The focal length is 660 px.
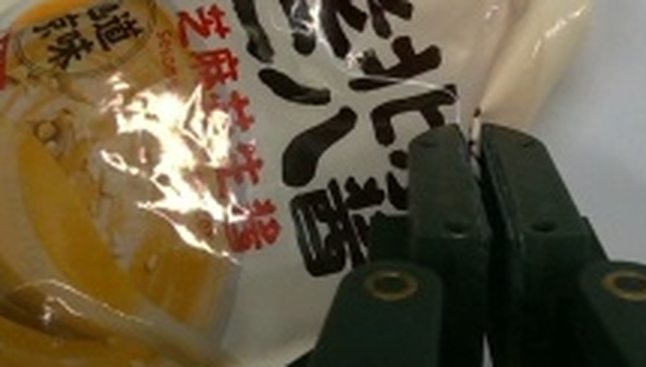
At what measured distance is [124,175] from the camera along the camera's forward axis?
109 mm

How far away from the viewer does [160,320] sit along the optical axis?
105 millimetres

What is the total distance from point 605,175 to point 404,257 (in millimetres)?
49

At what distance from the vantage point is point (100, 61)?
11.8cm

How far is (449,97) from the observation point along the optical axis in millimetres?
102

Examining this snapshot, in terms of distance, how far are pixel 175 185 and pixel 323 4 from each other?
45 mm

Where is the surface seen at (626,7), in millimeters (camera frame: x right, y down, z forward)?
(59, -34, 119)

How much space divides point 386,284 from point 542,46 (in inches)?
1.81

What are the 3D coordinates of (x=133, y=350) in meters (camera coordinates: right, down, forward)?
(-0.028, 0.025, 0.106)

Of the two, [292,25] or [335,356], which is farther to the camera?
[292,25]

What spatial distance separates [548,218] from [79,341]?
7.3 cm

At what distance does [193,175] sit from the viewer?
10.9 cm

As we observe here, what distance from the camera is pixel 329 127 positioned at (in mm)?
113

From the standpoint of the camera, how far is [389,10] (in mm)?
120

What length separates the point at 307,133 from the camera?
0.112 m

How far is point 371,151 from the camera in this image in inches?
4.39

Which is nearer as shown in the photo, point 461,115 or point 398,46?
point 461,115

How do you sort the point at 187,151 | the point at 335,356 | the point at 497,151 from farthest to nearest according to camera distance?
1. the point at 187,151
2. the point at 497,151
3. the point at 335,356

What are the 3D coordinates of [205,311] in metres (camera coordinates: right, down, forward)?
(-0.017, 0.019, 0.105)

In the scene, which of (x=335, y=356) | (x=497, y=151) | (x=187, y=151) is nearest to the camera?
(x=335, y=356)

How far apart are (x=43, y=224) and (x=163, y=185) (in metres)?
0.018

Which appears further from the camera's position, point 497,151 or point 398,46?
point 398,46

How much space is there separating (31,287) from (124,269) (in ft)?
0.045
